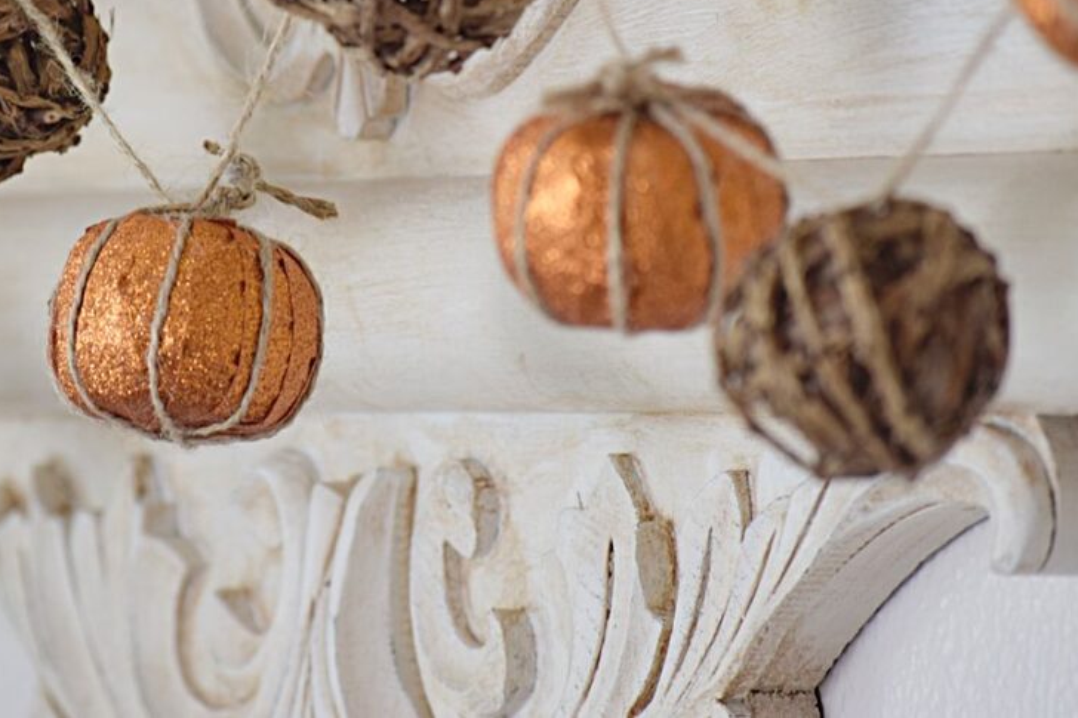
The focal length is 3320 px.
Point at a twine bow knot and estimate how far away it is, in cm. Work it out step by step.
Position in the image: (249, 188)
Opposite edges: (218, 182), (336, 209)
Size in the image = √((336 - 218)² + (209 - 182)²) = 121 px
Real size ≈ 2.5 cm
Depth = focal length · real size / size in the image = 3320 · 2.5 / 121 = 68.6 cm
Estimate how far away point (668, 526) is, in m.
0.73
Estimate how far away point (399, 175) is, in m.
0.77
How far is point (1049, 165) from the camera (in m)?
0.65
